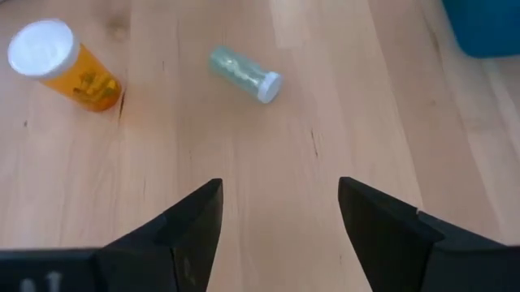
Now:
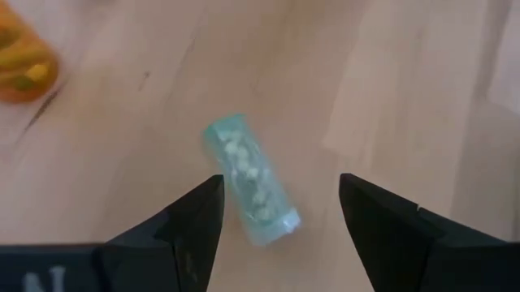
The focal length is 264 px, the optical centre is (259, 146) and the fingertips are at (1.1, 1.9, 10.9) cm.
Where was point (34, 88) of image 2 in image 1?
[113, 95]
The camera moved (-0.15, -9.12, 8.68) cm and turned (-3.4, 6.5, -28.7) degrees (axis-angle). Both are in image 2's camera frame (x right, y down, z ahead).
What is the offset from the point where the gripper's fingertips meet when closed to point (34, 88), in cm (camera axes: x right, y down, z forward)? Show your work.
Same point in image 1: (113, 95)
Lens distortion: small
With the camera's turn undone = (113, 95) rotated by (3.4, -6.5, 28.7) degrees = (120, -3)
Disparity in y = -3 − 88 = -91 px
Pixels from centre = -3 − 146 = -149 px
Depth = (focal length × move down − pixels from centre × move ahead) / disparity = (264 × (-9.12) − (-149) × 8.68) / (-91) = (-2407.68 − (-1293.32)) / (-91) = -1114.36 / (-91) = 12.2 cm
Right of the camera = (x − centre x) × depth / focal length = (34 − 259) × 12.2 / 264 = -10.4 cm
Down from the camera = (y − centre y) × depth / focal length = (88 − 146) × 12.2 / 264 = -2.7 cm
From the fingertips = (right, down, depth) − fingertips = (-10.4, -2.7, 12.2) − (1.1, 1.9, 10.9) = (-11.5, -4.6, 1.3) cm
Between the fingers? no
